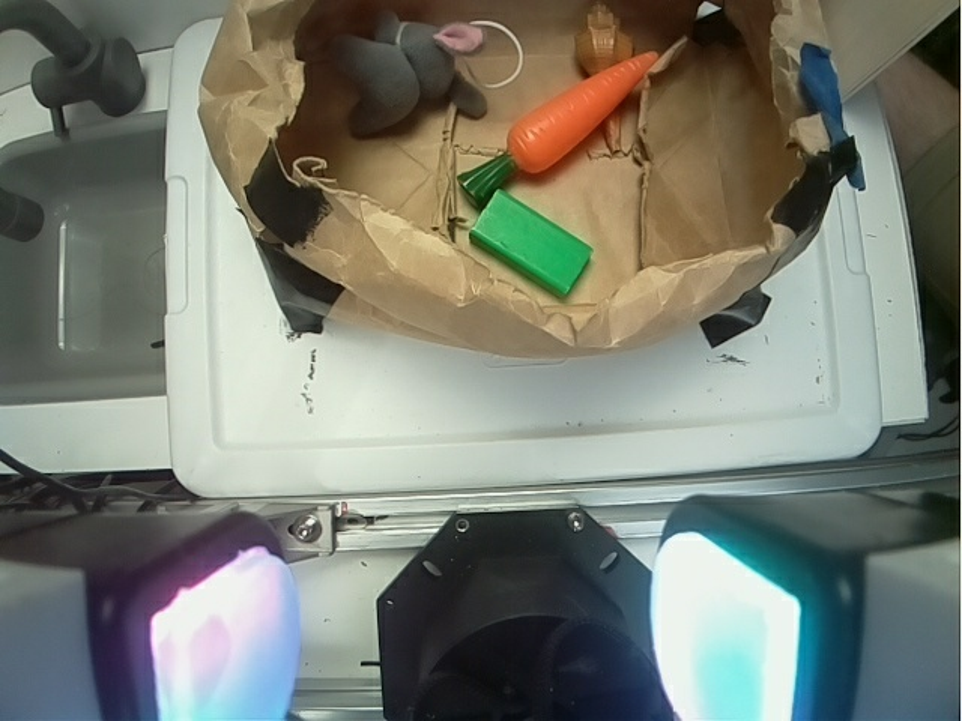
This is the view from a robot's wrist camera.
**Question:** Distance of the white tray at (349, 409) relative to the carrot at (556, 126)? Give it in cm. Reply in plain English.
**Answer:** ~19.3cm

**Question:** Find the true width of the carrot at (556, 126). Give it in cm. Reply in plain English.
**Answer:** I'd put it at 2.5cm.

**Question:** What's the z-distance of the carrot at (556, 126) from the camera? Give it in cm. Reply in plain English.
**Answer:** The carrot at (556, 126) sits about 26.0cm away.

